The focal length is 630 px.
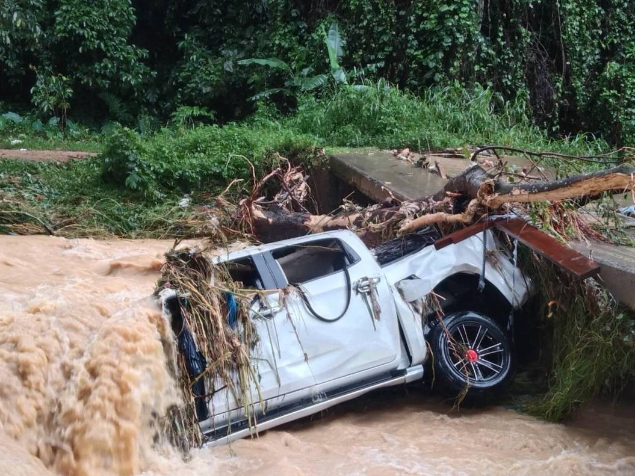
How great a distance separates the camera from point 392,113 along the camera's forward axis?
13.3 m

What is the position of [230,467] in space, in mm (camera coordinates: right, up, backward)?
(-667, -1765, -4844)

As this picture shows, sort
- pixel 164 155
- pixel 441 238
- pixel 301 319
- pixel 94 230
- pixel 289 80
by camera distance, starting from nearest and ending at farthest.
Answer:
pixel 301 319
pixel 441 238
pixel 94 230
pixel 164 155
pixel 289 80

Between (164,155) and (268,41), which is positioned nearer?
(164,155)

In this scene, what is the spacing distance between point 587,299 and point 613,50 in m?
13.6

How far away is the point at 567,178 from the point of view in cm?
581

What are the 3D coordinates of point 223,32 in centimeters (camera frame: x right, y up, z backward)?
(-277, 605, -1857)

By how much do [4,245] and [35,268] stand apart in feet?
3.51

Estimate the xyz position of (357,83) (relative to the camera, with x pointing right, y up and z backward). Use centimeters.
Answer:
(98, 381, -1553)

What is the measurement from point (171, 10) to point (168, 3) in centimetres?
29

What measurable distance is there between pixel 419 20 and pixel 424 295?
10862mm

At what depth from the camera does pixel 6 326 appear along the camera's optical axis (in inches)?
203

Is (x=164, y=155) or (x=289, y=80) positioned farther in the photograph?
(x=289, y=80)

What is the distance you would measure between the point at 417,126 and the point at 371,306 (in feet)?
26.9

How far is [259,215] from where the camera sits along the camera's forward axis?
28.8 feet

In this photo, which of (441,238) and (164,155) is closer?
(441,238)

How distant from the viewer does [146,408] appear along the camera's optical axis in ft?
15.9

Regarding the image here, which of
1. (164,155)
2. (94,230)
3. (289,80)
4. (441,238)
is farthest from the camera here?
(289,80)

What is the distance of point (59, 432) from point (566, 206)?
5040 mm

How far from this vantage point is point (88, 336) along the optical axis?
517 centimetres

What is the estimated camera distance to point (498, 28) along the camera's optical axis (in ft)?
51.5

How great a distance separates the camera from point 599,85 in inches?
631

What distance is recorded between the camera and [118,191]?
11219 millimetres
